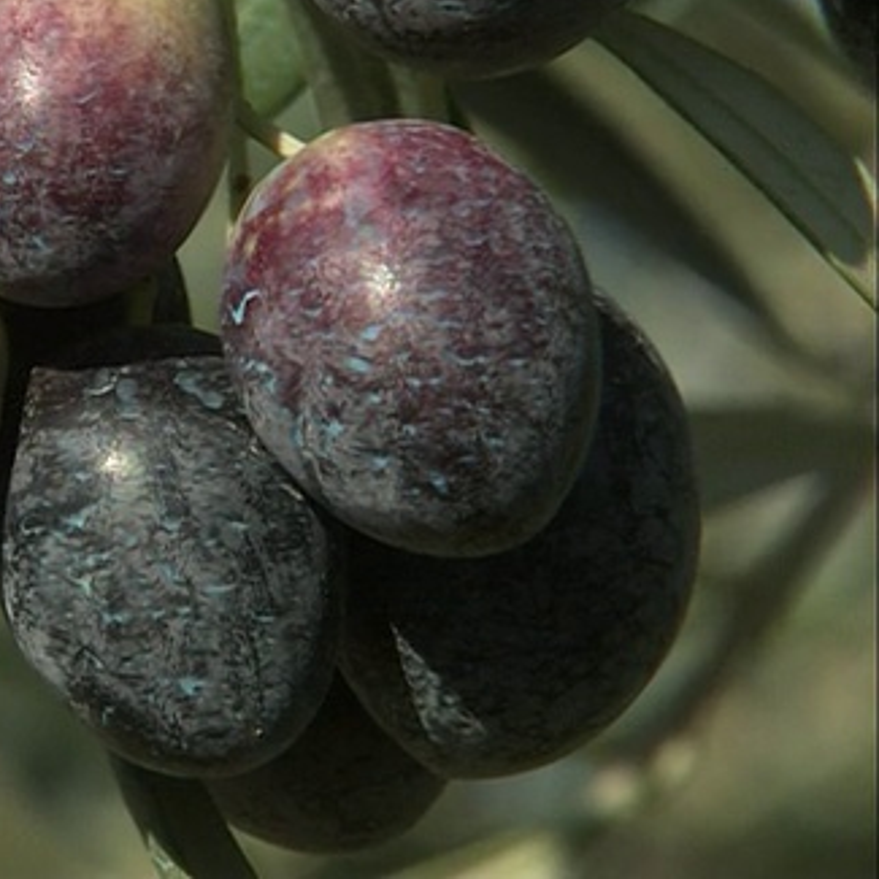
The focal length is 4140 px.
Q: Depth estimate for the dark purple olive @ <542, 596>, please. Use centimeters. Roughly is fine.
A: approximately 21 cm
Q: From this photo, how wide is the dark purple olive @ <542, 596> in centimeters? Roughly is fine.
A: approximately 2 cm
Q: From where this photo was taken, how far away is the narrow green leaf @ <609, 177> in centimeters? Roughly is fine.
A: approximately 28 cm
